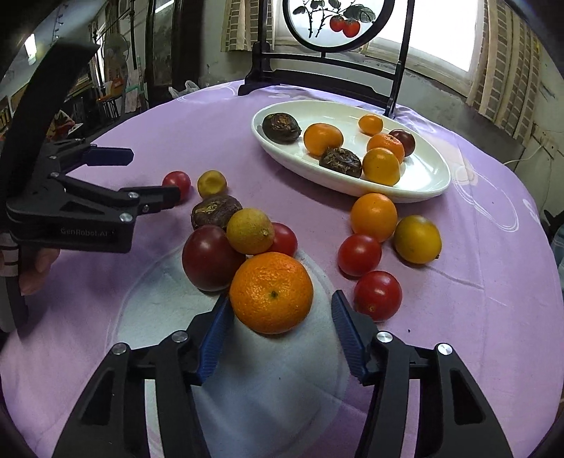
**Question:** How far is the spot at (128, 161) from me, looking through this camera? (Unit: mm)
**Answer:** 172 millimetres.

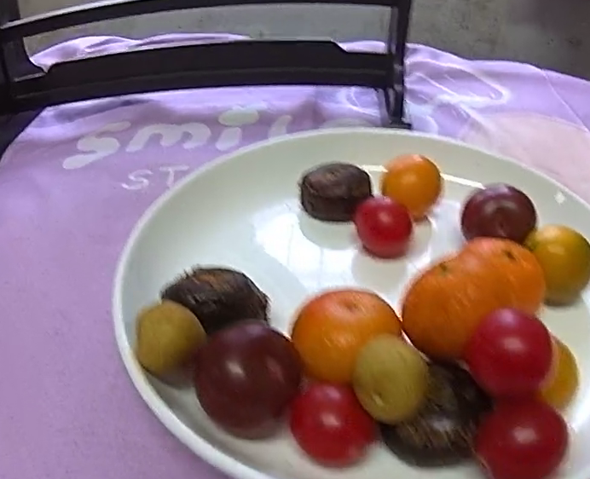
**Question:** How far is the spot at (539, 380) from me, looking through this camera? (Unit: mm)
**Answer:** 148 millimetres.

